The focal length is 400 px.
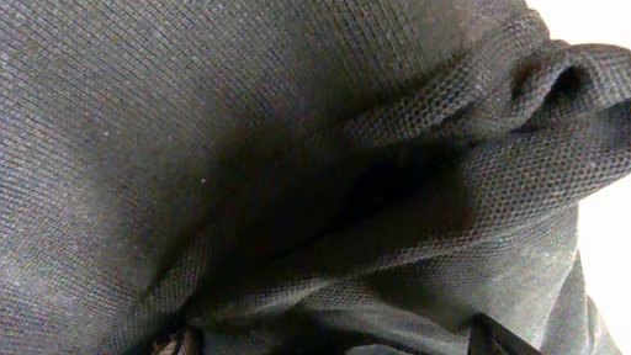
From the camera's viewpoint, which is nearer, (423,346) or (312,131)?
(312,131)

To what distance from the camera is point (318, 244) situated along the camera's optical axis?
8.5cm

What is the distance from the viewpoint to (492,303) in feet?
0.300

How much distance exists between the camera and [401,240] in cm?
8.0

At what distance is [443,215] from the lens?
7.8 cm

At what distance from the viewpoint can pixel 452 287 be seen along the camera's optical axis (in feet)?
0.287

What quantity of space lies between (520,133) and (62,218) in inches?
3.59

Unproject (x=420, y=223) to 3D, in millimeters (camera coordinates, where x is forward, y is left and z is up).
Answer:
(79, -21, -9)

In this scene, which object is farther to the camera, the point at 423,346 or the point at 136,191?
the point at 423,346

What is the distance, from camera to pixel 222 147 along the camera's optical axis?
3.29 inches

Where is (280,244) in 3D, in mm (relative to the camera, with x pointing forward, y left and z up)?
(88, 8, -15)

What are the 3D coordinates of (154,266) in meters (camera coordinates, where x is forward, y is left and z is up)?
(0.090, 0.036, -0.020)

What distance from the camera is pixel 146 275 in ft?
0.296

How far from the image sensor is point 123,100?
0.249ft

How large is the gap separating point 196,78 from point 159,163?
1.9 cm

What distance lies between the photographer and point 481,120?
0.076 metres

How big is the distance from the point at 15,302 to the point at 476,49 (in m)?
0.102

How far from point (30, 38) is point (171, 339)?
2.36 inches

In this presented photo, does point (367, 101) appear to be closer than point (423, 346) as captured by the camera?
Yes

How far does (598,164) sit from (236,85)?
70mm
